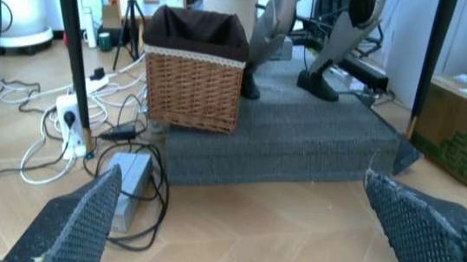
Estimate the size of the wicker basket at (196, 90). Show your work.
True size ~ 28.4 cm
Edges: (147, 83), (238, 96)
Size in pixels = sqrt((238 - 147)**2 + (96 - 83)**2) = 92 px
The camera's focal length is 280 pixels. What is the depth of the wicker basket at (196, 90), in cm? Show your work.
Depth = focal length * true size / size in pixels = 280 * 28.4 / 92 = 86.4 cm
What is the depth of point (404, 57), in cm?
141.7
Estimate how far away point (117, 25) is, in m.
2.168
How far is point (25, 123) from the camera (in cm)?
126.2
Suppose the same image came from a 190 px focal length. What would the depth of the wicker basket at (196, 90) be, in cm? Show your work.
Depth = focal length * true size / size in pixels = 190 * 28.4 / 92 = 58.7 cm
